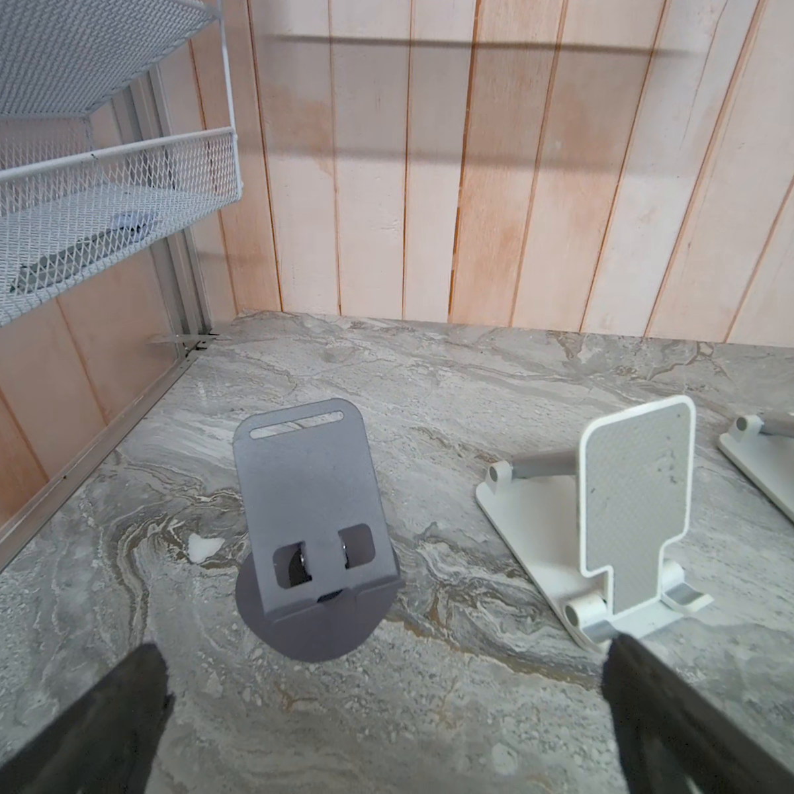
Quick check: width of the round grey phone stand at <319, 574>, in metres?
The round grey phone stand at <319, 574>: about 0.058 m.
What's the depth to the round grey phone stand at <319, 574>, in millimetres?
Approximately 191 mm.
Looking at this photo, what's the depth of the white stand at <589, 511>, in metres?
0.190 m, roughly.
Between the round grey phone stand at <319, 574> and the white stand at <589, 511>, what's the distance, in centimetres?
Close to 11.8 cm.
